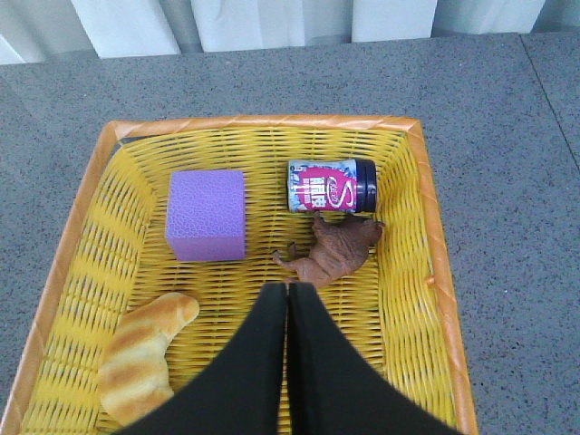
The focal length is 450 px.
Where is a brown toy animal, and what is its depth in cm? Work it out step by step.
Pixel: (335, 250)
Edges: (299, 277), (362, 218)
Apparent size = sqrt((362 - 299)**2 + (277 - 218)**2) = 86 px
True size ~ 7.6 cm
Distance from the camera = focal length * true size / apparent size = 450 * 7.6 / 86 = 39.8 cm
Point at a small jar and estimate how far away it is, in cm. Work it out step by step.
Pixel: (331, 186)
Edges: (286, 186), (376, 186)
Apparent size = 376 - 286 = 90 px
True size ~ 7.8 cm
Distance from the camera = focal length * true size / apparent size = 450 * 7.8 / 90 = 39.0 cm
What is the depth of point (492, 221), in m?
0.417
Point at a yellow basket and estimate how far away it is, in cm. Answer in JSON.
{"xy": [426, 227], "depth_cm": 34.9}
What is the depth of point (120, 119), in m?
0.500
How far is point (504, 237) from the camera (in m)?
0.408
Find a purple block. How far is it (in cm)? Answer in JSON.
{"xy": [207, 215], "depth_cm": 35.6}
